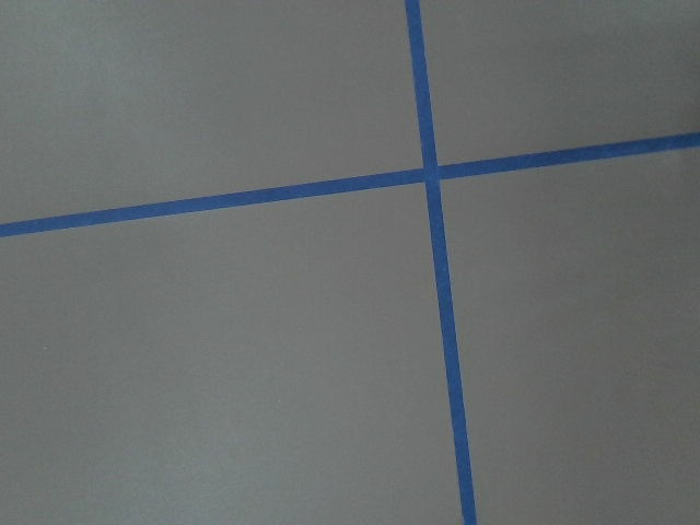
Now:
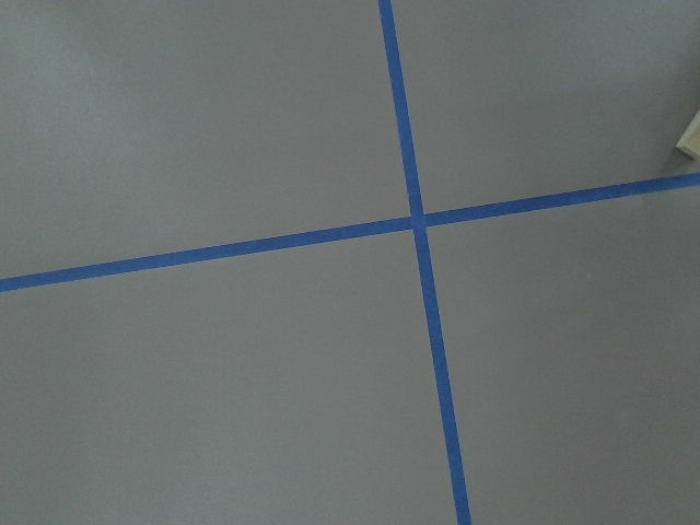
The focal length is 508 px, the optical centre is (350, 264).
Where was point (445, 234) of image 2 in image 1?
[459, 188]
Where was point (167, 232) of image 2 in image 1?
[164, 179]
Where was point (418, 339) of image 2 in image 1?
[426, 300]
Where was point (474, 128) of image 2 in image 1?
[497, 71]
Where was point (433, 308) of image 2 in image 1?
[443, 268]
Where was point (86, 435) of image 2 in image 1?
[85, 386]
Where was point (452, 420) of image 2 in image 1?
[458, 385]
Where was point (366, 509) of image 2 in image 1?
[366, 469]
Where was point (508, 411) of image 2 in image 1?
[517, 378]
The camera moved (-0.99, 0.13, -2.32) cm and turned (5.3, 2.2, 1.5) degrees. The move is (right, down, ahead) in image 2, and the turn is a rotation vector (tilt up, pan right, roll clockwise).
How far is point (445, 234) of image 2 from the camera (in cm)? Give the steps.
Match in image 1: (459, 188)
Lens distortion: small
Without the rotation = (459, 188) rotated by (-5.3, -2.2, -1.5) degrees = (436, 233)
Parallax in x = 436 − 445 = -9 px, too small to triangulate
Depth by eye ≈ 39.0 cm
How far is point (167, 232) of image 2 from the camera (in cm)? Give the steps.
Match in image 1: (164, 179)
Lens distortion: small
Without the rotation = (164, 179) rotated by (-5.3, -2.2, -1.5) degrees = (142, 231)
Parallax in x = 142 − 167 = -25 px
Pixels from centre = 142 − 350 = -208 px
Depth = (focal length × move right − pixels from centre × move ahead) / parallax = (508 × (-0.99) − (-208) × (-2.32)) / (-25) = (-502.92 − 482.56) / (-25) = -985.48 / (-25) = 39.4 cm
